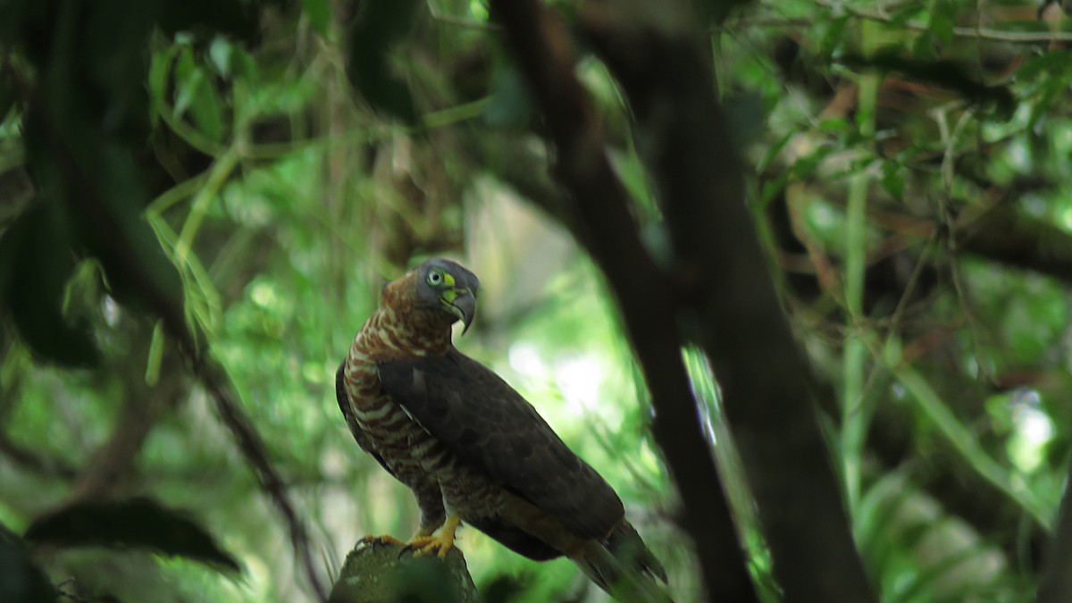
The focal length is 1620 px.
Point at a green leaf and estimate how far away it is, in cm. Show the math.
Pixel: (129, 531)
Edges: (37, 518), (237, 561)
Size in the image = √((237 − 37)² + (561 − 518)²) = 205 px
Actual size ≈ 14.9 cm
Distance from the camera = focal length × actual size / size in the image = 1620 × 14.9 / 205 = 117.7 cm
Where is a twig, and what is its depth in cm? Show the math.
Pixel: (172, 326)
Edges: (36, 95), (322, 597)
Size in the image = √((322 − 36)² + (597 − 95)²) = 578 px
Actual size ≈ 34.9 cm
Distance from the camera = focal length × actual size / size in the image = 1620 × 34.9 / 578 = 97.8 cm
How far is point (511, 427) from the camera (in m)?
1.67
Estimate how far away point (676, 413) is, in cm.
91.2
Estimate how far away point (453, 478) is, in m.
1.68
